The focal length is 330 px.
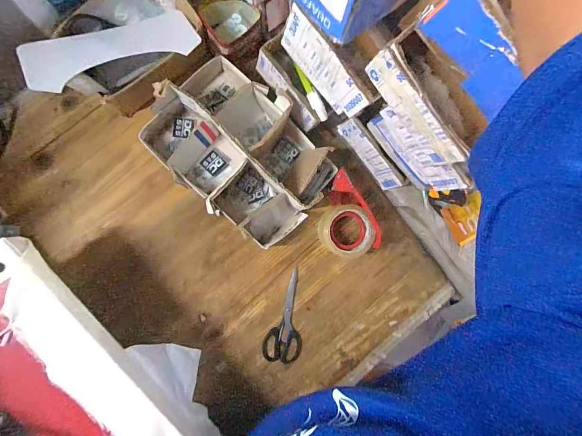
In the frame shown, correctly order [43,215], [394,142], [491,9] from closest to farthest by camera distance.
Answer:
[491,9]
[394,142]
[43,215]

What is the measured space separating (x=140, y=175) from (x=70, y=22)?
0.268m

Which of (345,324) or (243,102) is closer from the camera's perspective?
(243,102)

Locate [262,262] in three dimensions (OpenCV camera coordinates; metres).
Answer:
(-0.056, 0.090, 0.666)

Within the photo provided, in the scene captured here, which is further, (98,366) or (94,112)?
(94,112)

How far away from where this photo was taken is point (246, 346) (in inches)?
26.24

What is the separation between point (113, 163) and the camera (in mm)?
638

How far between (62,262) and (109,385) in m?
0.263

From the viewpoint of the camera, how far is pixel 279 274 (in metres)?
0.671

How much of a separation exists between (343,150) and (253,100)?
0.211 meters

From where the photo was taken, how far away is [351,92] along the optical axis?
1.457ft

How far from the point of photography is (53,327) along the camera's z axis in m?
0.441

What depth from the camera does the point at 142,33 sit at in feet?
1.961

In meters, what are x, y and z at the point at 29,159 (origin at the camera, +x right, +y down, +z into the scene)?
(-0.490, -0.109, 0.623)

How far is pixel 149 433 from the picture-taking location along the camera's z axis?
0.463m

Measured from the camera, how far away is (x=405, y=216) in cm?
71.3

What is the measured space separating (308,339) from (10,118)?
712 mm

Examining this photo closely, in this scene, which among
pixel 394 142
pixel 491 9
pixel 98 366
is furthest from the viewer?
pixel 394 142

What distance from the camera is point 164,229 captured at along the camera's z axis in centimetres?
64.3

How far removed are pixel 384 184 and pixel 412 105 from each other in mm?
286

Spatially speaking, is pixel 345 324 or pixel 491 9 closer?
pixel 491 9

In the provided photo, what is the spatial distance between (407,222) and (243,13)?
523 millimetres

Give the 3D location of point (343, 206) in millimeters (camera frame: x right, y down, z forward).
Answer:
(103, -23, 645)
